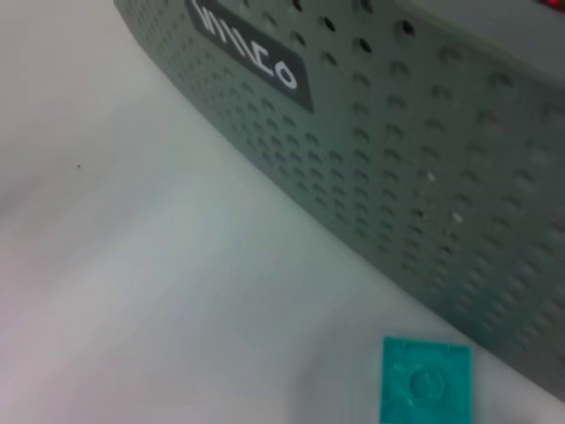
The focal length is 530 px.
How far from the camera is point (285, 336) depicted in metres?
0.219

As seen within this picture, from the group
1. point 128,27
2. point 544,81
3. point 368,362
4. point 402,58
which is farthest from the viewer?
point 128,27

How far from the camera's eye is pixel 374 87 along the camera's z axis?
0.387ft

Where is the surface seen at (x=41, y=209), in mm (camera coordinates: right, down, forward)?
(-121, -2, 265)

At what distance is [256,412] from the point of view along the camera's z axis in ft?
0.682

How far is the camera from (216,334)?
224mm

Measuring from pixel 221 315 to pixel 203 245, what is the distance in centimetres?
3.5

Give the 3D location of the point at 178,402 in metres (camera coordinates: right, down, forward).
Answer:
(-0.043, 0.075, 0.214)

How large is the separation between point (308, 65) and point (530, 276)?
7.5cm

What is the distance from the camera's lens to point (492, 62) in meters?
0.086

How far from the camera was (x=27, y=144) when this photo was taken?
0.285 m

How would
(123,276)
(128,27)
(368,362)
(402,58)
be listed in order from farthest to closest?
(128,27) > (123,276) > (368,362) > (402,58)

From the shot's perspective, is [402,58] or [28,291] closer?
[402,58]

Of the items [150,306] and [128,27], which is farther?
[128,27]

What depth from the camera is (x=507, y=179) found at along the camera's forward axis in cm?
10.8

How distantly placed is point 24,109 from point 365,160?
0.227 metres

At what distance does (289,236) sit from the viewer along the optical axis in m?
0.238

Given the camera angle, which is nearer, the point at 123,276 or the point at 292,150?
the point at 292,150

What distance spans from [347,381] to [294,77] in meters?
0.122

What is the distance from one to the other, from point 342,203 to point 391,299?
56 millimetres

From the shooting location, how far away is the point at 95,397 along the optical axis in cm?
22.0

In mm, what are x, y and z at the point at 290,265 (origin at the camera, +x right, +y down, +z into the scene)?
(1, 22, 232)

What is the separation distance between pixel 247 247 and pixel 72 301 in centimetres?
8.2
